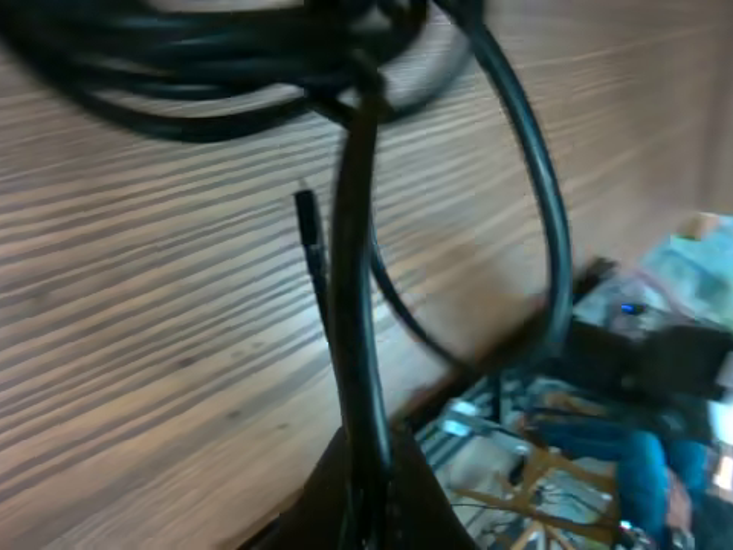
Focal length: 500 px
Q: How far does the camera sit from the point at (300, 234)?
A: 257 mm, roughly.
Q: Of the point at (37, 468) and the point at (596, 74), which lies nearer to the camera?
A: The nearer one is the point at (37, 468).
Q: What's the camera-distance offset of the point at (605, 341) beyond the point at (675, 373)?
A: Around 56 mm, I think.
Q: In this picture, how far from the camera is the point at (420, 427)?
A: It's roughly 371 mm from the lens.
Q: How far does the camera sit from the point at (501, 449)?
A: Close to 440 mm.
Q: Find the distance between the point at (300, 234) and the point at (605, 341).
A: ~303 mm
